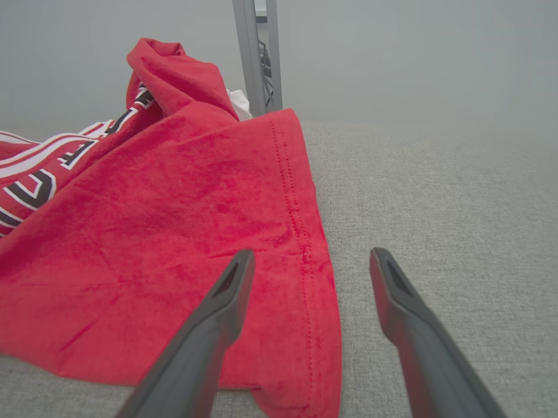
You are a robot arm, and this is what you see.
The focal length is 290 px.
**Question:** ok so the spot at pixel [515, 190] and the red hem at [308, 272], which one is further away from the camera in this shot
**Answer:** the spot at pixel [515, 190]

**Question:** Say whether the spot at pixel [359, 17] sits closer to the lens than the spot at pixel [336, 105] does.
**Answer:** yep

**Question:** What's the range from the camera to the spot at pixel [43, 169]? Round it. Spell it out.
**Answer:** seven inches

